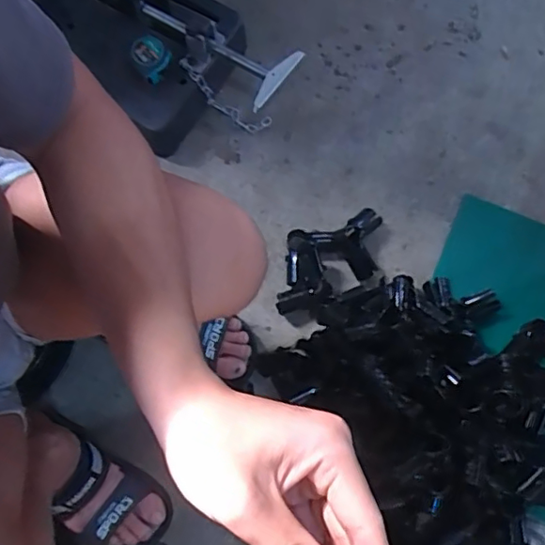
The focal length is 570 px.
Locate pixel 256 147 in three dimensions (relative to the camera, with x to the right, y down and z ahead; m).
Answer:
(-0.026, -0.197, 0.895)

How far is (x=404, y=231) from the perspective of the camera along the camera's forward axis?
34.28 inches

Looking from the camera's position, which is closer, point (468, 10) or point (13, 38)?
point (13, 38)

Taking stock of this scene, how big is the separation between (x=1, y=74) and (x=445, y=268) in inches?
26.88

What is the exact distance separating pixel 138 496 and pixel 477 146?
2.377 ft

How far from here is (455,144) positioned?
2.952 ft

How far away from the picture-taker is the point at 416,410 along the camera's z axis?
692 millimetres

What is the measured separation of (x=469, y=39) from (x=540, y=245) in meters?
0.371

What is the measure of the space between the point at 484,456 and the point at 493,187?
0.404 metres

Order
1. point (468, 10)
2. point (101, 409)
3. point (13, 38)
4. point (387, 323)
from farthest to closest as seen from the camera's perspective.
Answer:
point (468, 10)
point (101, 409)
point (387, 323)
point (13, 38)

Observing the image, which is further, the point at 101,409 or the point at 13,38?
the point at 101,409

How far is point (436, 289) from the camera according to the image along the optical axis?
0.793 m

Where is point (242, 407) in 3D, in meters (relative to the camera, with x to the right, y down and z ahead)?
(-0.015, 0.068, 0.289)

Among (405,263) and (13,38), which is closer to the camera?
(13,38)

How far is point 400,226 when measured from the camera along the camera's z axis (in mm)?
872

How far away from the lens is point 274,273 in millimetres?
857

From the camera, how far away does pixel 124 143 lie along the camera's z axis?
1.270 feet

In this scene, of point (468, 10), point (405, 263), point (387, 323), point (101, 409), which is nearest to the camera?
point (387, 323)

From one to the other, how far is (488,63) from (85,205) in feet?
2.654

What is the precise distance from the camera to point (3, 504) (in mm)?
474

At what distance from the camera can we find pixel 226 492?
0.265 metres

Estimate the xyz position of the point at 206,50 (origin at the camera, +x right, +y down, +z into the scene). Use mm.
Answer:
(-97, -327, 837)

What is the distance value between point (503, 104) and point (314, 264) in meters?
0.423
